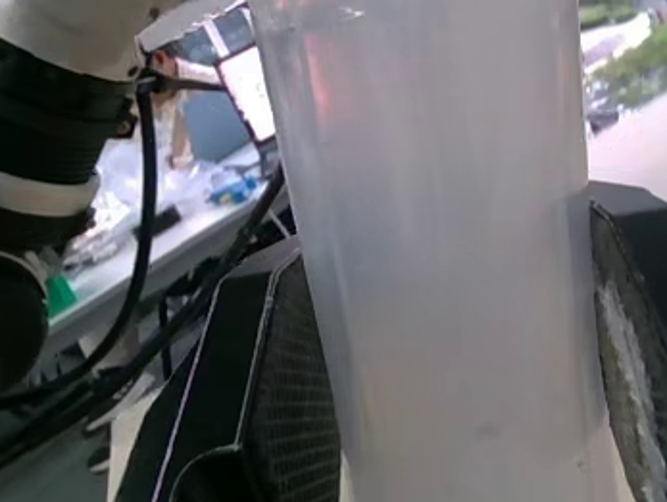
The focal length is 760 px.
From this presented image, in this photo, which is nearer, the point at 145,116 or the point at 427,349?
the point at 427,349

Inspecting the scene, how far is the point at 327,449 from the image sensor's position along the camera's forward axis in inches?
3.35

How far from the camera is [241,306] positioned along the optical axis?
0.263 ft

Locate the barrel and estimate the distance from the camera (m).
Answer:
(444,243), 0.079 m

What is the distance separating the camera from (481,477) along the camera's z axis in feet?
0.293

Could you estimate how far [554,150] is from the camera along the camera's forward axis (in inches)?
3.09

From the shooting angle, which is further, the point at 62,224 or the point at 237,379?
the point at 62,224

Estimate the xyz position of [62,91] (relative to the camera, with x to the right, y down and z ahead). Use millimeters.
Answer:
(-84, -50, 240)

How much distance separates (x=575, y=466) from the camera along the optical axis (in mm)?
91

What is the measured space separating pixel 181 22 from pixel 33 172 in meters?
0.190

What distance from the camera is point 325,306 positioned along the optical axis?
87mm

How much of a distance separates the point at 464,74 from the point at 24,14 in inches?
7.47

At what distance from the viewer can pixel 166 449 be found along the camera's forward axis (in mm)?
66

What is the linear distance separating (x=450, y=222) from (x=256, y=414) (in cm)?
2.8

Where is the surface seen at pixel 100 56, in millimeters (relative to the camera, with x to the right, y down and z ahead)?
(-72, -61, 238)

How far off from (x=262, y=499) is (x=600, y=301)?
0.149ft

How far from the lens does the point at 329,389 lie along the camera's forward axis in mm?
91

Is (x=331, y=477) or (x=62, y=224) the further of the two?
(x=62, y=224)
